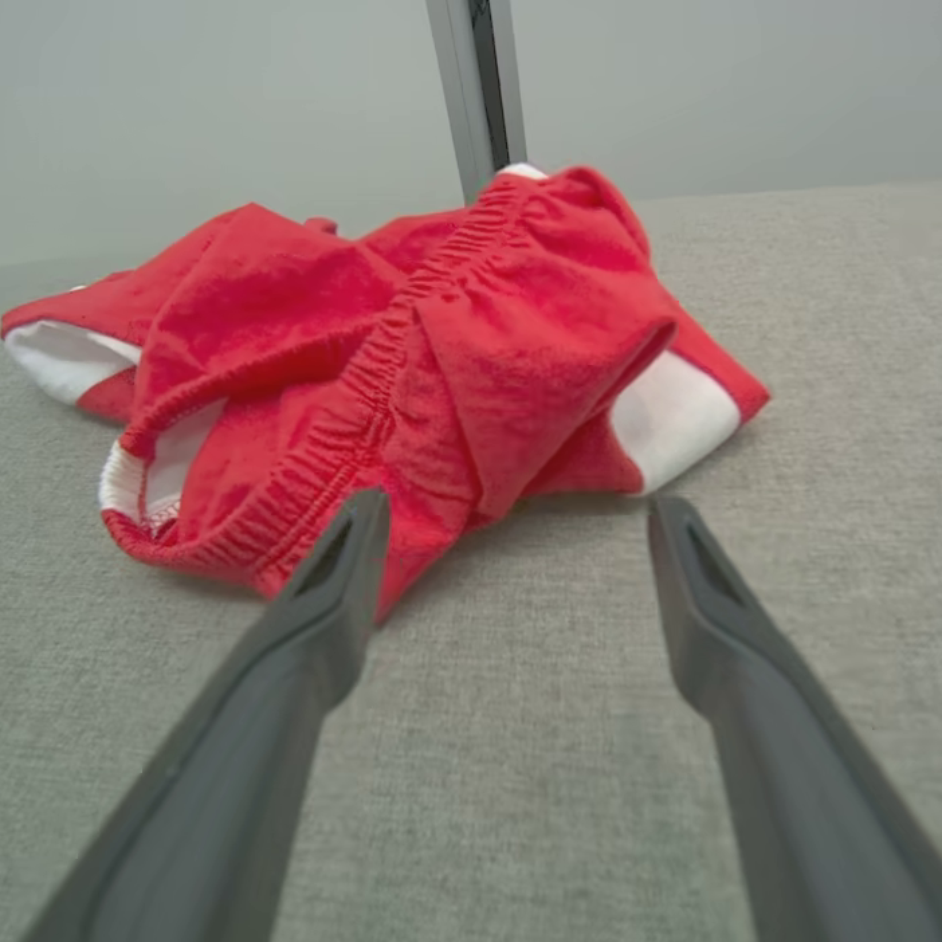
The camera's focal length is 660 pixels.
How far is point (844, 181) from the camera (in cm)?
62.7
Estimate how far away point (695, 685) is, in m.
0.09
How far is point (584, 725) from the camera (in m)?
0.14
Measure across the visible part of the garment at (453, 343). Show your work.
Physical size ~ 16.5 cm
Opposite edges: (100, 506), (647, 255)
Apparent size = sqrt((647 - 100)**2 + (506 - 255)**2) = 602 px
